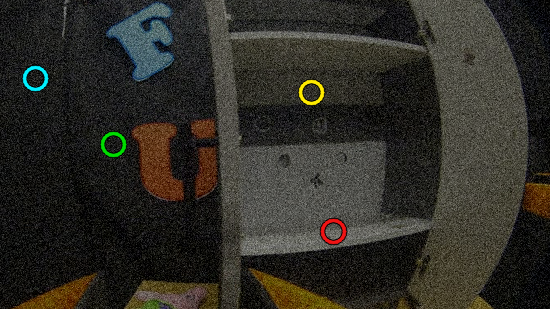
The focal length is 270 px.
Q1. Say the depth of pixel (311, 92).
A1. 70.9 centimetres.

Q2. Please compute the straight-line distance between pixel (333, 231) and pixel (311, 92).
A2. 40.3 centimetres.

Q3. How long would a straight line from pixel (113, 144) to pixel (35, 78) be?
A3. 38.8 centimetres.

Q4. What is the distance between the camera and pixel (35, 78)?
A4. 54.7 centimetres.

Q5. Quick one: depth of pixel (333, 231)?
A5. 59.9 centimetres.

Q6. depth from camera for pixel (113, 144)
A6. 76.8 centimetres.

